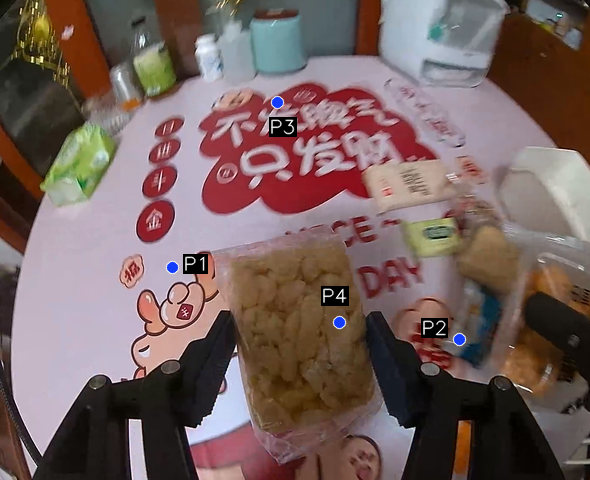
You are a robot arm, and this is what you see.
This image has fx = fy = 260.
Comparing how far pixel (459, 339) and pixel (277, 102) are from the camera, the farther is pixel (277, 102).
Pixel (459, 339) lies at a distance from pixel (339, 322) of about 17.2 cm.
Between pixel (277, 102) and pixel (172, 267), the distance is 31.1 cm.
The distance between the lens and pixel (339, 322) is 9.4 cm.
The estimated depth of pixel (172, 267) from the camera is 25.3 cm.
